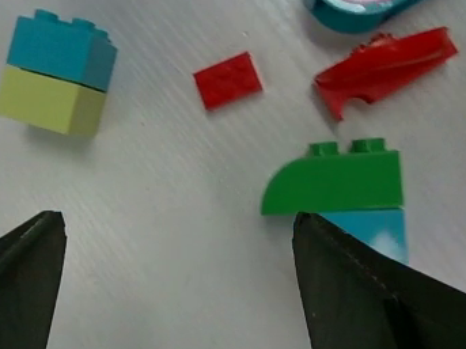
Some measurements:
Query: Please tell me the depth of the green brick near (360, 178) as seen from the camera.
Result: 7.0 inches
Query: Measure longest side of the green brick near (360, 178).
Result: 1.6 inches
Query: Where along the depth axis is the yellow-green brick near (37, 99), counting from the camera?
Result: 7.9 inches
